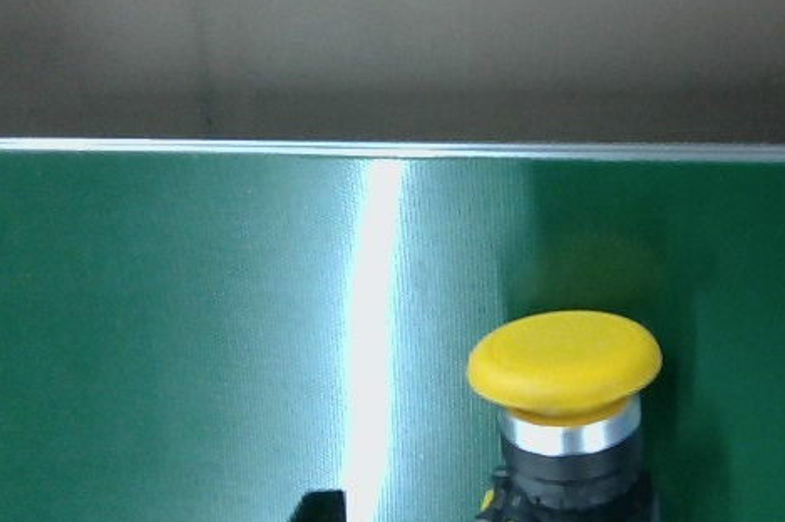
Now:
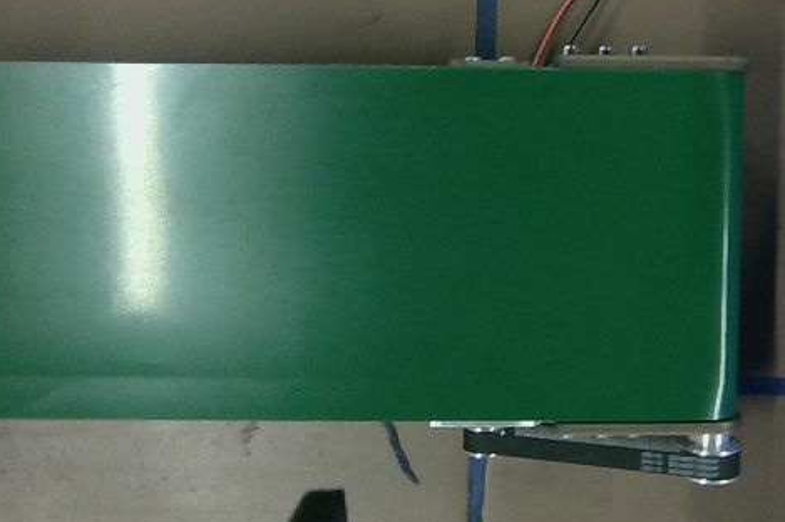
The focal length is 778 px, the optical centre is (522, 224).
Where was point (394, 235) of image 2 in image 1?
out of view
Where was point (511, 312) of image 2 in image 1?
out of view
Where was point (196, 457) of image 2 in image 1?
out of view
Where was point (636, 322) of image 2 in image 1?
out of view
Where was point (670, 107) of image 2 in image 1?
out of view
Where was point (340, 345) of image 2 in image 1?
out of view
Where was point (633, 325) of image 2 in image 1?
out of view
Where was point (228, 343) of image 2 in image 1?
out of view
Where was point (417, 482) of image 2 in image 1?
out of view
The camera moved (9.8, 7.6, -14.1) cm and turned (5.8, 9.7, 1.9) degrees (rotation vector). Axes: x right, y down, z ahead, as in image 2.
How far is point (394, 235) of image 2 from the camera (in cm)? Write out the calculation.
Match in image 1: out of view, so can't triangulate
Estimated depth: about 31.8 cm
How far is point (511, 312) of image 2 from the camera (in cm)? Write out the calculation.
Match in image 1: out of view, so can't triangulate
Estimated depth: about 31.9 cm
